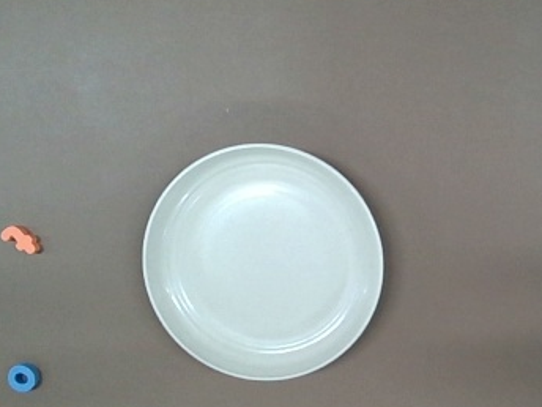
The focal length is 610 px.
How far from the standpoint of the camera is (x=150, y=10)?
1.740 ft

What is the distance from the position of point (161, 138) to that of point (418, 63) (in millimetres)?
223

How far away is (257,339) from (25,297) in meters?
0.209

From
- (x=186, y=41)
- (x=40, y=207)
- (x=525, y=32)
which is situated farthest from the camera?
(x=40, y=207)

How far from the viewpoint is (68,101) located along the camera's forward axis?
0.549 meters

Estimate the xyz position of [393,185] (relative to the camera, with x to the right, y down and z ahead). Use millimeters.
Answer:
(103, -15, 509)

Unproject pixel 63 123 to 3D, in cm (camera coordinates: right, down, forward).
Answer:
(-17.1, -6.5, 55.1)

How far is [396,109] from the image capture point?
0.503 meters

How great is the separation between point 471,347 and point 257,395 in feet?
0.645

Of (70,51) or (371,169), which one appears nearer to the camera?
(371,169)

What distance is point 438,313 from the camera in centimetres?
51.1

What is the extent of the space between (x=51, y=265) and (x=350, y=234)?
0.868 feet

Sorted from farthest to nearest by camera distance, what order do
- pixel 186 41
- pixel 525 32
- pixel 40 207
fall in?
pixel 40 207 > pixel 186 41 > pixel 525 32

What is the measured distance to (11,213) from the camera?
1.858 ft

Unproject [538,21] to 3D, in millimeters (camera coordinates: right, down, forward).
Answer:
(215, -148, 478)

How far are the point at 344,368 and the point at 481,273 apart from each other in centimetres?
14.7

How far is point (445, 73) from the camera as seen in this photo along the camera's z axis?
494mm

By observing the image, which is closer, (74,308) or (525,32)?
(525,32)

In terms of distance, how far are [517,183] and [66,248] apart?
0.392 m

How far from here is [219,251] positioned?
534mm

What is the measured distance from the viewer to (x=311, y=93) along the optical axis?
514 mm

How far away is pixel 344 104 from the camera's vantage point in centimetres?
51.0

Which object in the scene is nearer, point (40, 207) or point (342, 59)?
point (342, 59)
